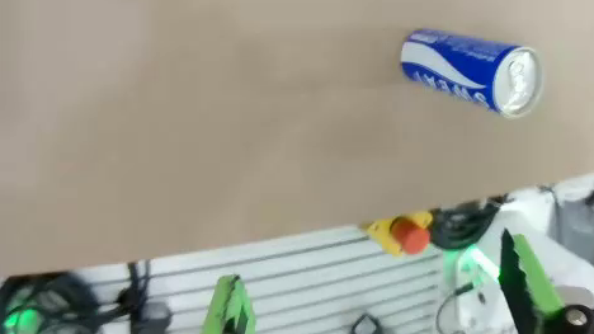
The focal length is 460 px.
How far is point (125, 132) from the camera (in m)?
0.334
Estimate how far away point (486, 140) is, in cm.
49.0
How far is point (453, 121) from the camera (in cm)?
46.3
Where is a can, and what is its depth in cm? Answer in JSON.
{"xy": [495, 75], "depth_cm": 30.3}
